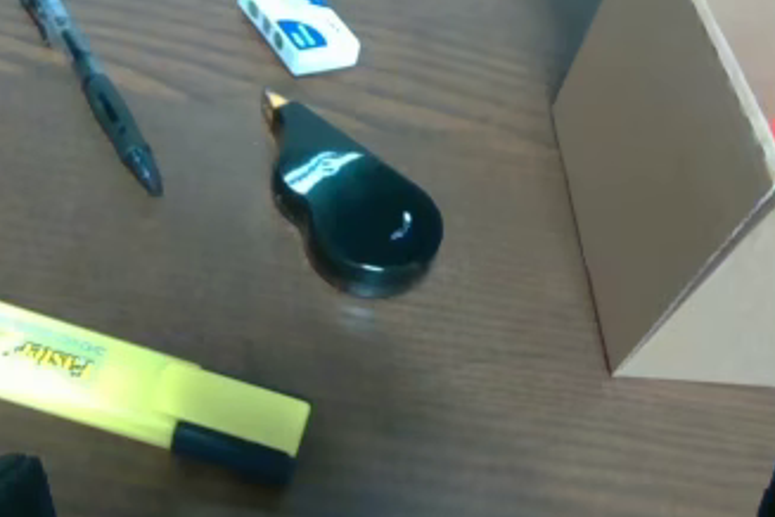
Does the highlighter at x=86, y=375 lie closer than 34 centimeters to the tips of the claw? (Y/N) Y
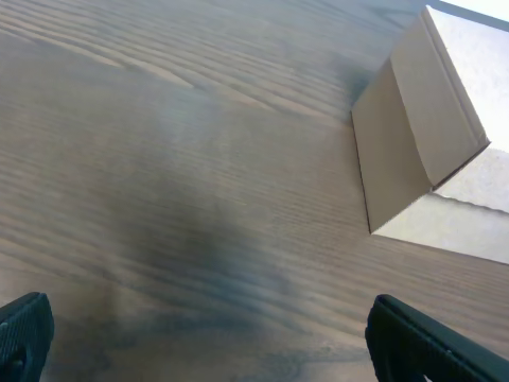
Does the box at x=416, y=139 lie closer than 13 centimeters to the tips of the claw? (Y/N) N
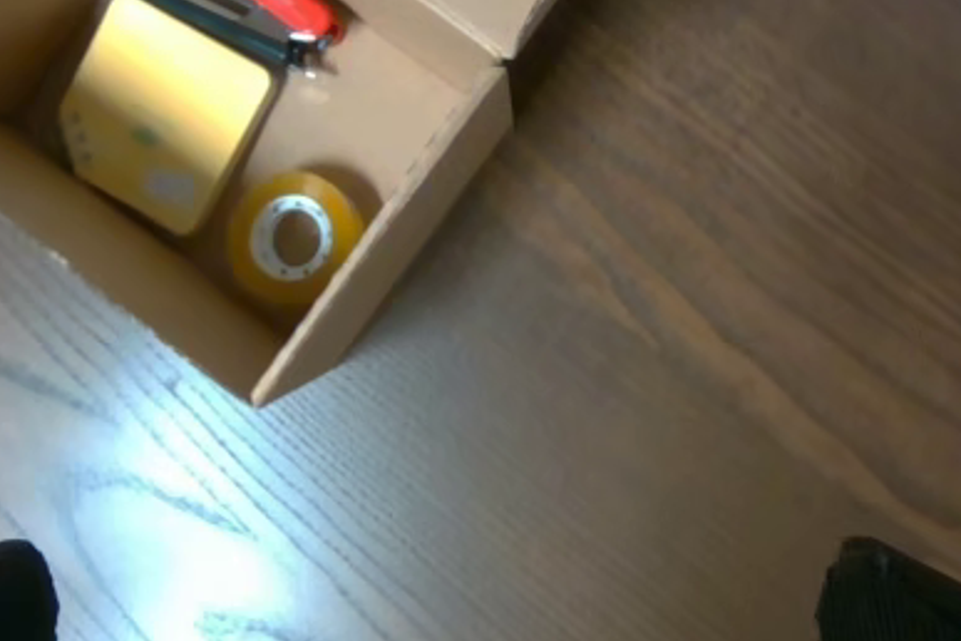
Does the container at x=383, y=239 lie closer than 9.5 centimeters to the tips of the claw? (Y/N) N
